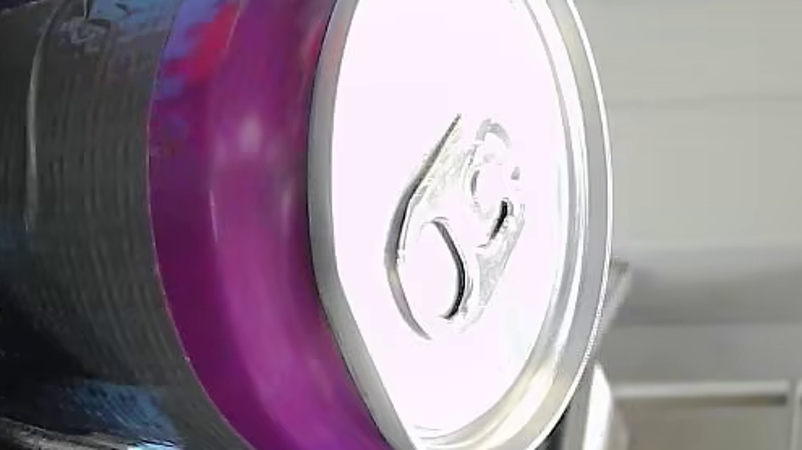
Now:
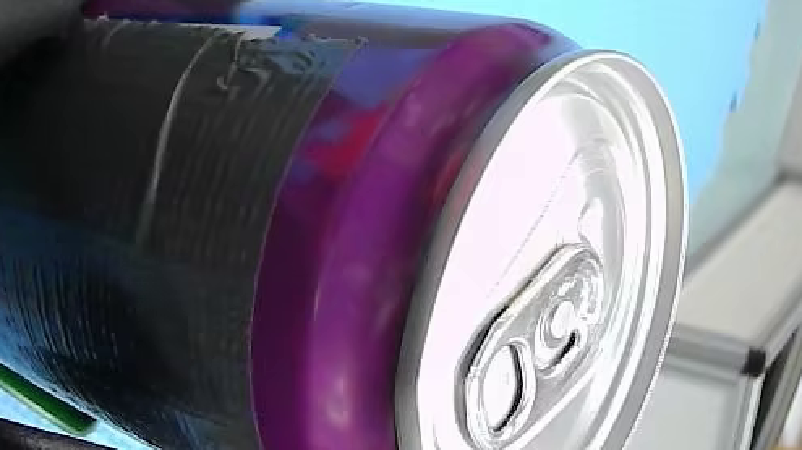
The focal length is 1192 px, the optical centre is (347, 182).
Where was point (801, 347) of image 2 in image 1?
[575, 424]
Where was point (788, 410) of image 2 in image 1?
out of view
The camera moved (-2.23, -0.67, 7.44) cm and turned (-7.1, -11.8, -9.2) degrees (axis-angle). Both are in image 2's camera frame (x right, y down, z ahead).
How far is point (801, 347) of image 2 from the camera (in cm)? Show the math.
Match in image 1: (575, 424)
Lens distortion: too large to triangulate
Depth by eye: about 178.5 cm
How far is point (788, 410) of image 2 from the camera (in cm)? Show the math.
Match in image 1: out of view, so can't triangulate
Depth by eye: about 181.0 cm
